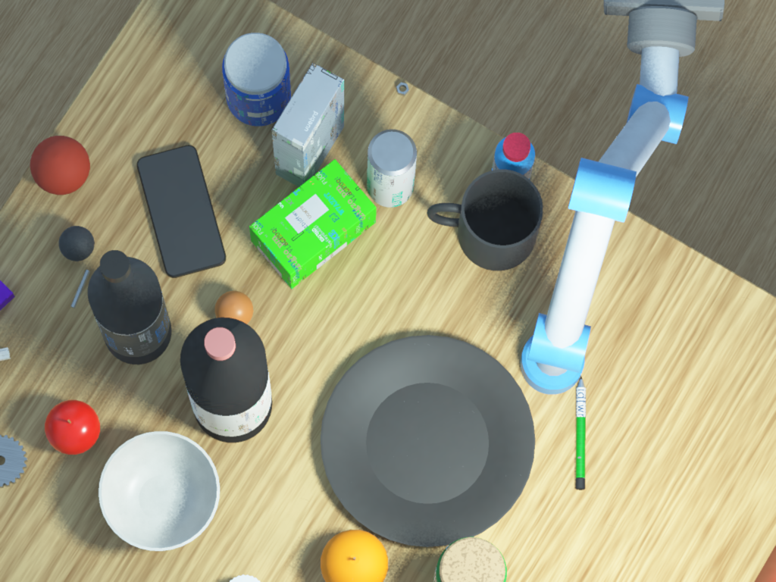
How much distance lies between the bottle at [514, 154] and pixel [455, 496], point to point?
0.38 metres
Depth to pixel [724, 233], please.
3.62 metres
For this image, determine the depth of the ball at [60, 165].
2.89 metres
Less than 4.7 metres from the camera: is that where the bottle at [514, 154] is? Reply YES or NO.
YES
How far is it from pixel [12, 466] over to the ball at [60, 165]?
0.34 metres
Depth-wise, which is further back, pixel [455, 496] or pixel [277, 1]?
pixel [277, 1]
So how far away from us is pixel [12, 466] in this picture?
2.86 metres
